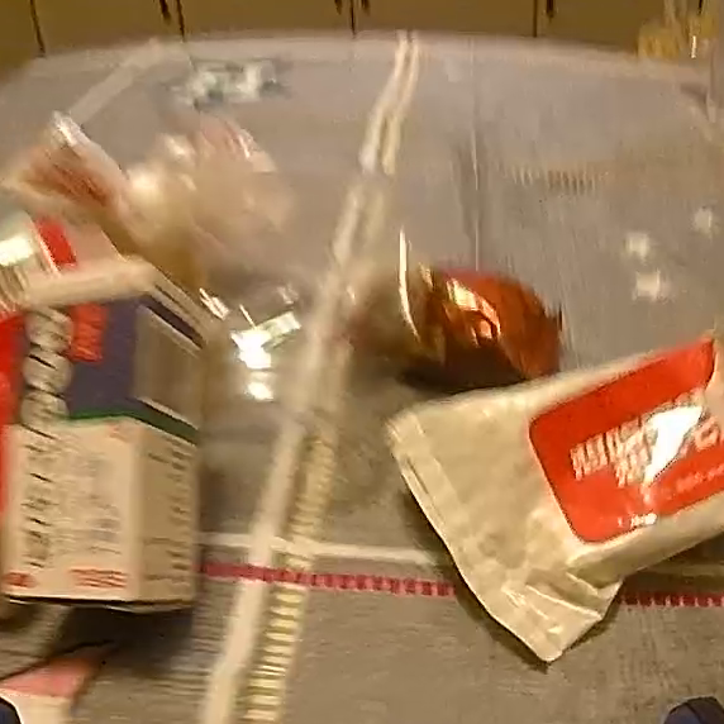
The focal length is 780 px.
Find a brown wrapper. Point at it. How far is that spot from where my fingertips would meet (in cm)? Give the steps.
Where the fingertips would meet: pixel (347, 690), depth ≈ 12.9 cm
Brown wrapper: pixel (467, 324), depth ≈ 22.6 cm
Forward = object depth − fingertip depth = 22.6 − 12.9 = 9.7 cm
Right of the fingertips ≈ 3.7 cm
Down from the fingertips ≈ -8.2 cm
Total distance = √(forward² + right² + down²) = √(9.7² + 3.7² + (-8.2)²) = 13.2 cm
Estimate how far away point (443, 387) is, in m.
0.246
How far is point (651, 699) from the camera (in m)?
0.165
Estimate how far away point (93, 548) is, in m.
0.161
